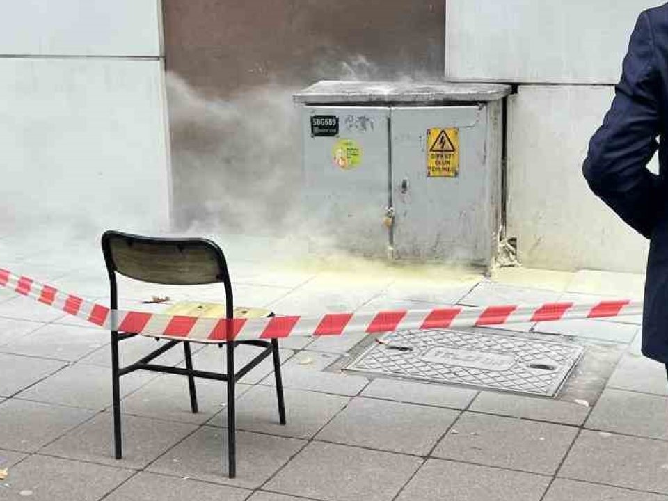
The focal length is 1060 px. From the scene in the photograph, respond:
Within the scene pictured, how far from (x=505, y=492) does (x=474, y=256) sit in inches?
135

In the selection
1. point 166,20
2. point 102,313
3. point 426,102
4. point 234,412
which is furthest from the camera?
point 166,20

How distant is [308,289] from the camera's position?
7449 mm

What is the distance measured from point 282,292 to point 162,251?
3.08 metres

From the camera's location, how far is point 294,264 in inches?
318

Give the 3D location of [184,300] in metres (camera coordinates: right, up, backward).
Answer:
(-1.01, -0.34, -7.21)

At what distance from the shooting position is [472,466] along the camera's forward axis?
4.53 m

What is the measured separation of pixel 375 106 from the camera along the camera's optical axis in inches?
299

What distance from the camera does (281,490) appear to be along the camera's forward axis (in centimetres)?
435

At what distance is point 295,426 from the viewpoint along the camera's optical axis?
501 cm

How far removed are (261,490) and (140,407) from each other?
115 cm

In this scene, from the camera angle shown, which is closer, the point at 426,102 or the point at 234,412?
the point at 234,412

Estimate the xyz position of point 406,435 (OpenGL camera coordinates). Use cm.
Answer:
(33, -85, -486)

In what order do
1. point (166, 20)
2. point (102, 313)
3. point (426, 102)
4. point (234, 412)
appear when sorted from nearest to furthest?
point (234, 412) < point (102, 313) < point (426, 102) < point (166, 20)

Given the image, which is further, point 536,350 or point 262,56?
point 262,56

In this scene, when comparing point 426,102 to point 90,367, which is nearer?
point 90,367

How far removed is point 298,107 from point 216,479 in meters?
4.21

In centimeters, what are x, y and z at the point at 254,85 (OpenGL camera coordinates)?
(-65, 135, -868)

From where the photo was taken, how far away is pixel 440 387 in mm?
5465

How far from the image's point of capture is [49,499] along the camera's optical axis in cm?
430

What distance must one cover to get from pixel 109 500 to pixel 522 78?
184 inches

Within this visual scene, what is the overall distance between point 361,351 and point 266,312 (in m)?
1.47

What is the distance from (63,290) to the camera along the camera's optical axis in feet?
24.7
